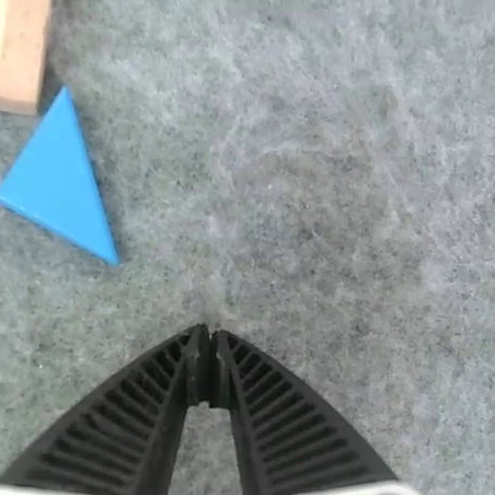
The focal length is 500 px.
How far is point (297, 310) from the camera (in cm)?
16.0
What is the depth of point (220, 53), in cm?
15.9
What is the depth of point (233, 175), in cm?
15.6
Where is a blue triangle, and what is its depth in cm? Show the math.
Position in the image: (48, 186)
Edges: (1, 202), (93, 175)
Size in the image = √((93 - 1)² + (202 - 175)²) = 96 px
True size ≈ 2.3 cm
Distance from the camera = focal length × true size / size in the image = 500 × 2.3 / 96 = 12.0 cm
